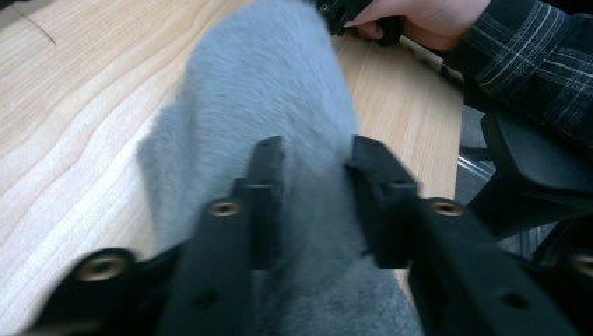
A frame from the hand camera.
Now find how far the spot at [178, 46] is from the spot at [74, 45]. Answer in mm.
64 mm
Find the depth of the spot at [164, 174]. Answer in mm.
162 mm
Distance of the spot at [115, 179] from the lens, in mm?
164 mm
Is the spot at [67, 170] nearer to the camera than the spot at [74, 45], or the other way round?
the spot at [67, 170]
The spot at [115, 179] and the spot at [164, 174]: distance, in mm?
28 mm
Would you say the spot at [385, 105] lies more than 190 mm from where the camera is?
yes
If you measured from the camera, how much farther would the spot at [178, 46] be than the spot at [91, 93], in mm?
39 mm
